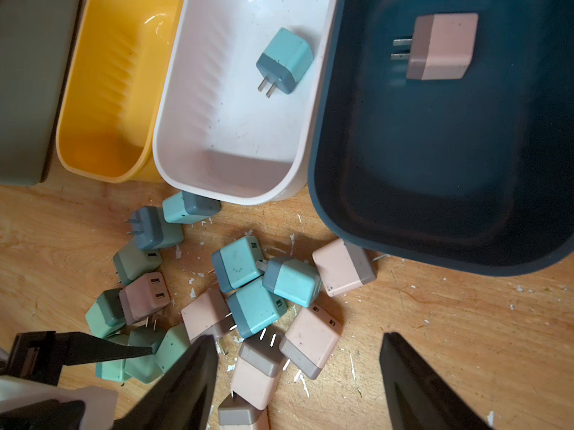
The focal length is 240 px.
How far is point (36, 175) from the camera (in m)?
0.40
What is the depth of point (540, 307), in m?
0.18
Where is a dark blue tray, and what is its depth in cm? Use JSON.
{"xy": [457, 173], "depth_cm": 20.5}
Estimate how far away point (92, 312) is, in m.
0.30
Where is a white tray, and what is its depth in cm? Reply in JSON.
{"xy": [232, 138], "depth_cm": 28.7}
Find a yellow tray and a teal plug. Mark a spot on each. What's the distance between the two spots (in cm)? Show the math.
Yellow tray: at (127, 32), depth: about 34.3 cm
Teal plug: at (285, 60), depth: about 24.1 cm
Gap in the image plane: about 25.0 cm
Depth gap = 34.3 - 24.1 = 10.2 cm
Total distance = sqrt(gap in the image plane^2 + depth gap^2) = sqrt(25.0^2 + 10.2^2) = 27.0 cm
